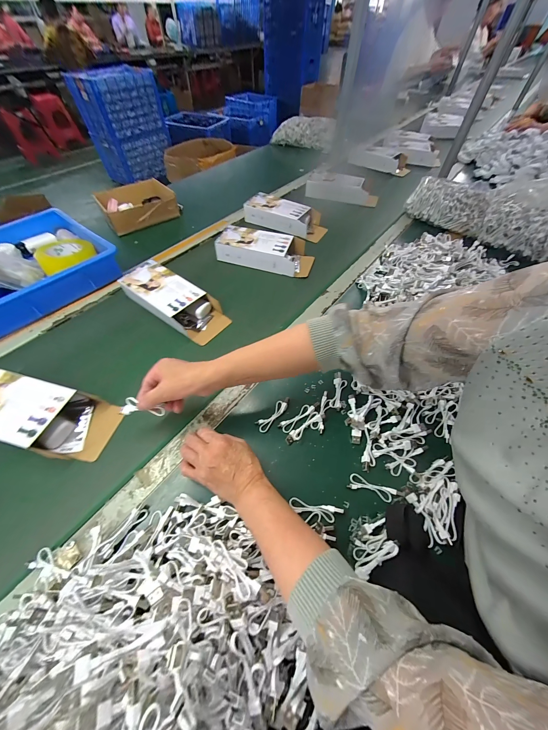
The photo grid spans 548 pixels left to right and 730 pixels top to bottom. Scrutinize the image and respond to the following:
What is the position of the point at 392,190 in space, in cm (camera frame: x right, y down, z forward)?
(44.8, -66.4, 94.9)

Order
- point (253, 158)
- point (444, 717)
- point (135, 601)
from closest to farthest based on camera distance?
point (444, 717) → point (135, 601) → point (253, 158)

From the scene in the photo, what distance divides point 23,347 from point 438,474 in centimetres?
80.4

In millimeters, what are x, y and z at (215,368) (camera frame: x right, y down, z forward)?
(-77, 4, 329)

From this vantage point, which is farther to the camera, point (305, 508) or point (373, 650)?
point (305, 508)

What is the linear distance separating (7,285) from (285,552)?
0.762m

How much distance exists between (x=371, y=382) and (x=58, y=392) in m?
0.484

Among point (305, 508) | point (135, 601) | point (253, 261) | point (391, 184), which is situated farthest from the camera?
point (391, 184)

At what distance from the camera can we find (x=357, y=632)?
0.174m

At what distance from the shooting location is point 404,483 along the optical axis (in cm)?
37.4

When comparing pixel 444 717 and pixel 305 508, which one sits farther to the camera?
pixel 305 508

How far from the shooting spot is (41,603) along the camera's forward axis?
9.80 inches

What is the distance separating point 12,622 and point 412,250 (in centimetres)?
89.4

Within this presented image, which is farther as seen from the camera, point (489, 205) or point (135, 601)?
point (489, 205)

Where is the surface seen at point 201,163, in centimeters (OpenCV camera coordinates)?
(-54.3, -151.9, 188.3)

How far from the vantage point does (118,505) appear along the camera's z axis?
36.0 centimetres

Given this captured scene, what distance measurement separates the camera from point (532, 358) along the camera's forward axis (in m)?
0.188

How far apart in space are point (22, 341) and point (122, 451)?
348 millimetres

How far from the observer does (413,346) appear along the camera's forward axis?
0.271 m

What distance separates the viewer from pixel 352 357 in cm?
31.9

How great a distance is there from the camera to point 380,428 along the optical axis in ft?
1.361

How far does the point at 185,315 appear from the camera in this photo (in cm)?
55.8

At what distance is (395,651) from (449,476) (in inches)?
11.35
